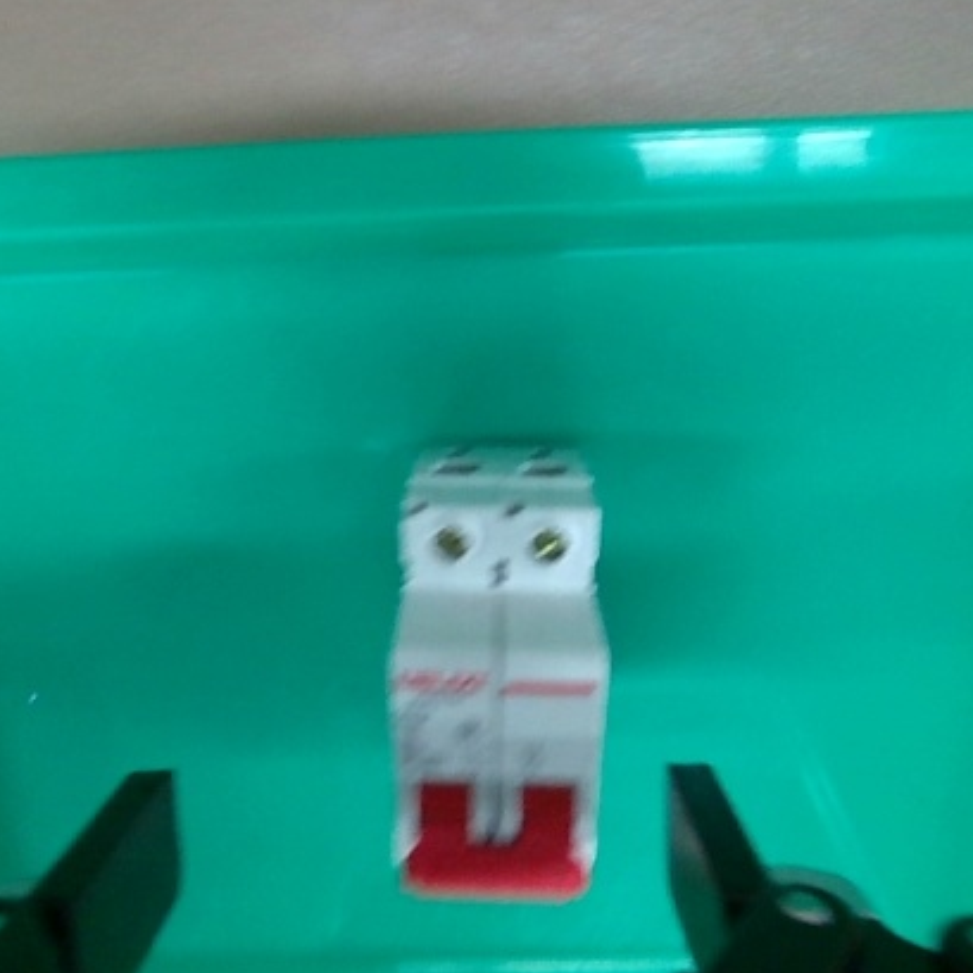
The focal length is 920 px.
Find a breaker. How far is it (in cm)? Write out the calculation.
Pixel: (498, 669)
Opposite edges: (391, 673), (607, 673)
Apparent span = 607 - 391 = 216 px
Physical span: about 3.6 cm
Distance from the camera = focal length * physical span / apparent span = 920 * 3.6 / 216 = 15.3 cm
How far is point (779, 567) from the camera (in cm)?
21.3
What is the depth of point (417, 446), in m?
0.21
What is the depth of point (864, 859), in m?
0.24
